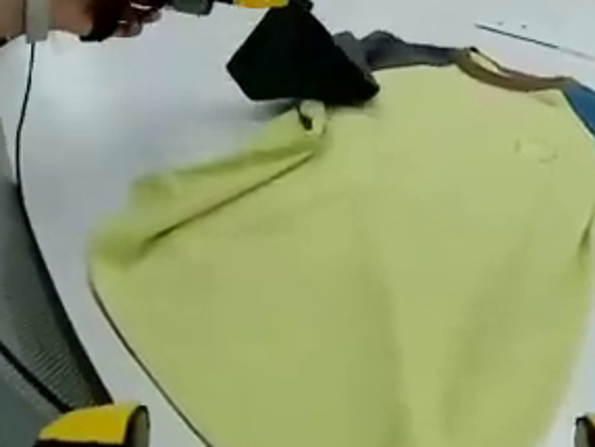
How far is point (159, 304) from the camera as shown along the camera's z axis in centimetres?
24.4

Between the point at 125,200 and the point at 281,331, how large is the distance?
0.615 feet

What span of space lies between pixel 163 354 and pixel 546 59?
0.480m

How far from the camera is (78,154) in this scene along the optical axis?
1.361ft

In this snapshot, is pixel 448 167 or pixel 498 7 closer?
pixel 448 167

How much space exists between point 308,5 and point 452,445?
0.339 meters

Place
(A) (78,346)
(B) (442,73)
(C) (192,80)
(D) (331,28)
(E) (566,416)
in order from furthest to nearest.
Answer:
(D) (331,28) > (C) (192,80) > (B) (442,73) > (A) (78,346) > (E) (566,416)

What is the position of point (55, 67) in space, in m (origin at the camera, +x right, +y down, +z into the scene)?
(-0.488, -0.298, 0.734)

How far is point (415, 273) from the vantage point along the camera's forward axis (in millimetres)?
226

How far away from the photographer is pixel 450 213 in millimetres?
255

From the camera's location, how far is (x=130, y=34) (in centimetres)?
37.1

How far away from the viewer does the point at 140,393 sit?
20.3 cm

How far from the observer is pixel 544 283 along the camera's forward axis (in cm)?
20.0

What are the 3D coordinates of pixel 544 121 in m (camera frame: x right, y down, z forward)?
(0.202, -0.085, 0.315)

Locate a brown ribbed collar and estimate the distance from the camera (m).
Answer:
(504, 77), 0.373 m

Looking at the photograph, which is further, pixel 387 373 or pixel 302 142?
pixel 302 142

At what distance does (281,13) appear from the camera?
0.343 metres

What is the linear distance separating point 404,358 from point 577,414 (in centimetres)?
8.5

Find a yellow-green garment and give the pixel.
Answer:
[373, 304]
